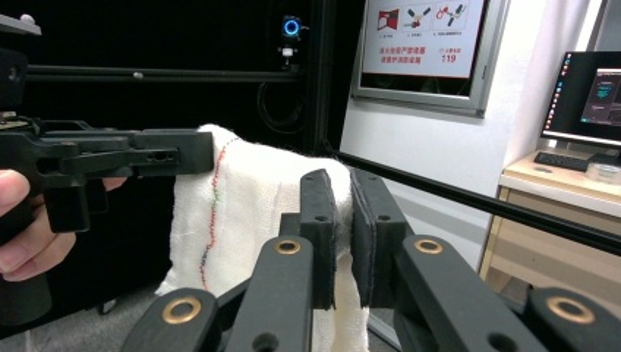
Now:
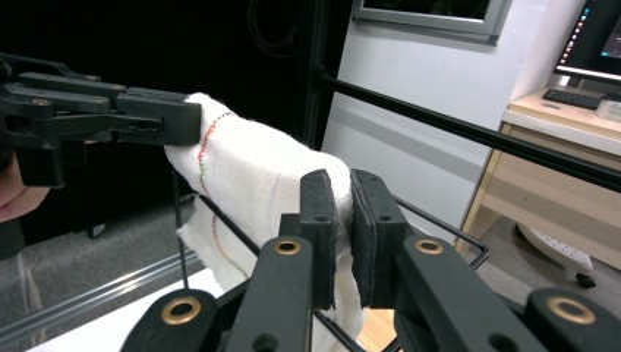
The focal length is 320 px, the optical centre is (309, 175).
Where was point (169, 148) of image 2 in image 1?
moved
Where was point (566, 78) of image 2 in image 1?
[553, 142]
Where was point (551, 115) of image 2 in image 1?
[544, 179]
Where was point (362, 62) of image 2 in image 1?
[362, 134]
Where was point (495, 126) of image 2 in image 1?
[492, 191]
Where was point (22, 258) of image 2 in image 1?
[30, 340]
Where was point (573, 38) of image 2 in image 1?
[553, 107]
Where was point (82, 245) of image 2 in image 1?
[92, 323]
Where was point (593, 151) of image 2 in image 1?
[590, 212]
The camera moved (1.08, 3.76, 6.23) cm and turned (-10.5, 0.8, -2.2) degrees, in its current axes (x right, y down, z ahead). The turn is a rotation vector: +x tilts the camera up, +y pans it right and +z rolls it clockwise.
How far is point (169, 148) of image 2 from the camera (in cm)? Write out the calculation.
Match in image 1: it moved, so can't triangulate
Depth by eye ≈ 18.5 cm
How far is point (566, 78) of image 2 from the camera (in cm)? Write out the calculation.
Match in image 1: (553, 142)
Lens distortion: small
With the camera's turn undone = (553, 142) rotated by (10.5, -0.8, 2.2) degrees = (556, 91)
Shift in y = 91 - 78 = 13 px
Pixels from centre = 91 - 175 = -84 px
Depth = (focal length * move down - pixels from centre * move ahead) / shift = (320 * 3.76 - (-84) * 6.23) / 13 = (1203.2 - (-523.32)) / 13 = 1726.52 / 13 = 132.8 cm
